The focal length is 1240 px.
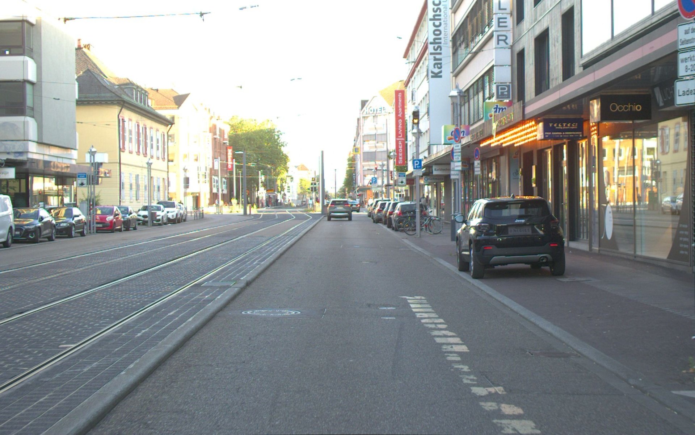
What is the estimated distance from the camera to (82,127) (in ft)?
247

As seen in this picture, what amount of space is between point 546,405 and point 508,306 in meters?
8.97

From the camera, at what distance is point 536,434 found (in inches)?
320

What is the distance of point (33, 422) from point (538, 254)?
16104 mm

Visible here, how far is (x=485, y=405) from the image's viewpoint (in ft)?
30.4

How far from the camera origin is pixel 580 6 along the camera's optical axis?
1335 inches

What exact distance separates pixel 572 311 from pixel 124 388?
8628 millimetres

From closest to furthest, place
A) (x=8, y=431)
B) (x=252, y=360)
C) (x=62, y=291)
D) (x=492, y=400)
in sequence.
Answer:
(x=8, y=431)
(x=492, y=400)
(x=252, y=360)
(x=62, y=291)

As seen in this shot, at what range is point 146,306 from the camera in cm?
1685

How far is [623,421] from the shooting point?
8635 mm

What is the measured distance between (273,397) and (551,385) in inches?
94.1

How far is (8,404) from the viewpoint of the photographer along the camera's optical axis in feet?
28.9

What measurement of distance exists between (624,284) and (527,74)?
2366 centimetres

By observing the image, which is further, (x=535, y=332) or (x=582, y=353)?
(x=535, y=332)

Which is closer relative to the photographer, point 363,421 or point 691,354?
point 363,421

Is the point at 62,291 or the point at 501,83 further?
the point at 501,83

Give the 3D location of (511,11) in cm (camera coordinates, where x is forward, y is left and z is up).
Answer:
(4603, -616, 743)

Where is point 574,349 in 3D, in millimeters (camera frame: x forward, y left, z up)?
(13076, -2415, -1422)

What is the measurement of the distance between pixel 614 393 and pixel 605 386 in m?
0.31

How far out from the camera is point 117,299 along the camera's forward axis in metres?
18.1

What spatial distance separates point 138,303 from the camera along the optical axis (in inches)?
679

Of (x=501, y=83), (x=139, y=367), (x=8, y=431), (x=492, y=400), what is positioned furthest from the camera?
(x=501, y=83)

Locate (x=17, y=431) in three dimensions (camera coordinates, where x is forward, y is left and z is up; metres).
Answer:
(7.70, 2.04, -1.35)
